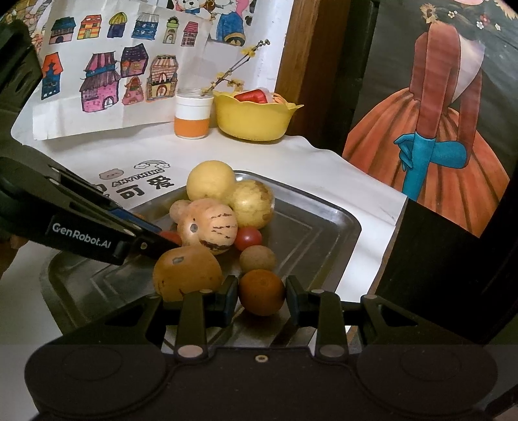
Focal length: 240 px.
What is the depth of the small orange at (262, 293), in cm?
14.6
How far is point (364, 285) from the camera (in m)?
0.210
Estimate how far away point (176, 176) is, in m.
0.329
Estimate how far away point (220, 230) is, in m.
0.185
